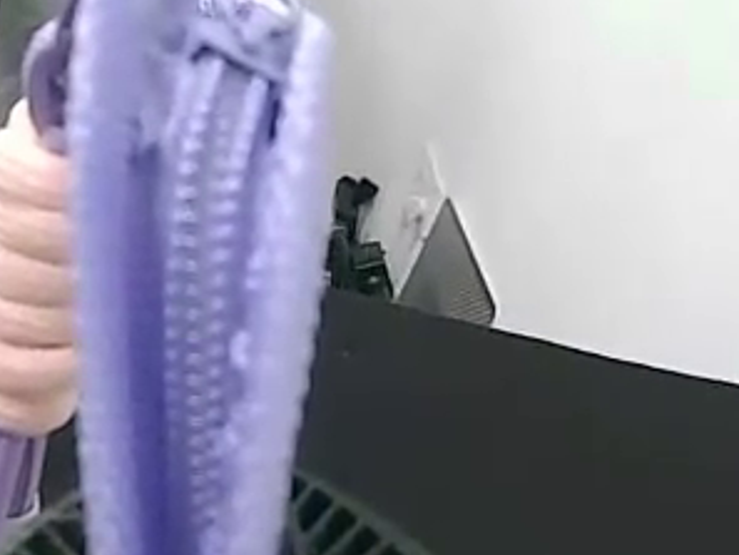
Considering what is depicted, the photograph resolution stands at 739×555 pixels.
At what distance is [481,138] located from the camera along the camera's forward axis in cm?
124.0

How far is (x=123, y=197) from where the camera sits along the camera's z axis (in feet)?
0.367

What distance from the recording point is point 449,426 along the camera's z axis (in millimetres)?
459

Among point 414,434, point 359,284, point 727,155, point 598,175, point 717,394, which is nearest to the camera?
point 414,434

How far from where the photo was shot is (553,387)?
0.506 m

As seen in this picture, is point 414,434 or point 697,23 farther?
point 697,23

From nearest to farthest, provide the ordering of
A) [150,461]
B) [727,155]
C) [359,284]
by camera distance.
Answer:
1. [150,461]
2. [727,155]
3. [359,284]

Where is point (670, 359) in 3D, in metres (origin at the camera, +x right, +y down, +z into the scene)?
(0.223, 0.061, 0.860)

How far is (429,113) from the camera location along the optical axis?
4.587ft

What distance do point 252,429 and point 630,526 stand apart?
1.184 ft

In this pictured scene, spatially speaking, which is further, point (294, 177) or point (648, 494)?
point (648, 494)

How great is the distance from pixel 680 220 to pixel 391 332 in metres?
0.441

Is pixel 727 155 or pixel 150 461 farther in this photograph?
pixel 727 155

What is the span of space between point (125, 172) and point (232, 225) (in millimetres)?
12

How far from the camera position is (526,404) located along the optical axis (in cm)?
48.8

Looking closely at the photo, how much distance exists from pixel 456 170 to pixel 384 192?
228mm

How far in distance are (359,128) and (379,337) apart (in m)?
1.119

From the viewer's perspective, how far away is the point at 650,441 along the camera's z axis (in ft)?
1.622

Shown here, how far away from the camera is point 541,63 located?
3.723ft

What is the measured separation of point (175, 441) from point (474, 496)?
0.329 metres

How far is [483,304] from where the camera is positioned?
3.824 ft

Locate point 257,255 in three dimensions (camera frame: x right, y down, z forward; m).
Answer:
(-0.012, -0.002, 0.116)

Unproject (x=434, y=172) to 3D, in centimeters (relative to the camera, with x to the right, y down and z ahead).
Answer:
(7.7, -12.5, 135.9)
